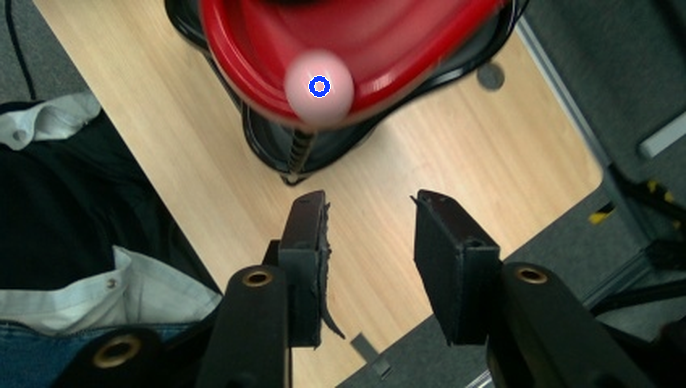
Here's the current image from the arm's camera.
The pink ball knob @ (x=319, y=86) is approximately 0.033 m in width.
